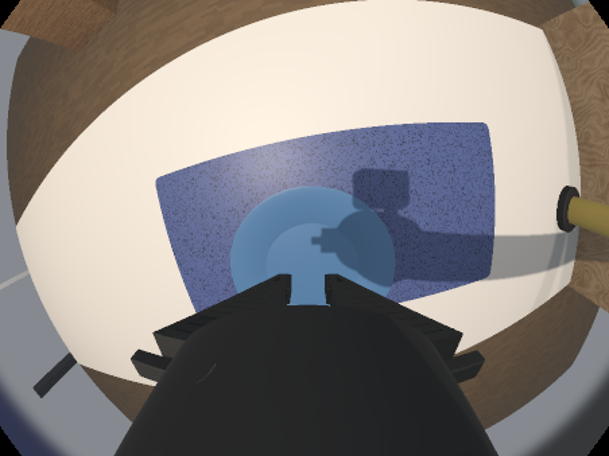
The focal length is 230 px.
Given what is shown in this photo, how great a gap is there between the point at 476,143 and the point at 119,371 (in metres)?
0.947

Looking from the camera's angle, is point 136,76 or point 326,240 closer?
point 326,240

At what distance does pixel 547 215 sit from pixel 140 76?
1.910m

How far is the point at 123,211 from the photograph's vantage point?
0.903ft

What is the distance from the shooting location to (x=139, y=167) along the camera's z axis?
0.257 m

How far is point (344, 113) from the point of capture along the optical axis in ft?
0.755

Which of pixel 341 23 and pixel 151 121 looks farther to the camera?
pixel 151 121

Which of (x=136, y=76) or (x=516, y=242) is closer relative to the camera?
(x=516, y=242)

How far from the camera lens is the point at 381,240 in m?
0.250

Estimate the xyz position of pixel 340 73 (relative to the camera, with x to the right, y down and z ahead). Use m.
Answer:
(0.041, -0.179, 0.217)

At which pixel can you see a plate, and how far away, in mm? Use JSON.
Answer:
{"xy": [313, 244], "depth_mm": 265}

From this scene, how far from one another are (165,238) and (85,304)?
0.382m

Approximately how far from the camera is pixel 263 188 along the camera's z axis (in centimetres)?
25.6

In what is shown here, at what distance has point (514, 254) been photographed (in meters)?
0.257

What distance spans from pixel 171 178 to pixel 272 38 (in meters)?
0.222

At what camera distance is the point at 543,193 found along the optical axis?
0.227m

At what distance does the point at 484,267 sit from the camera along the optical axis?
0.264 m

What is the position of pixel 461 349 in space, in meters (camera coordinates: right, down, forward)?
(0.291, 0.225, 0.306)
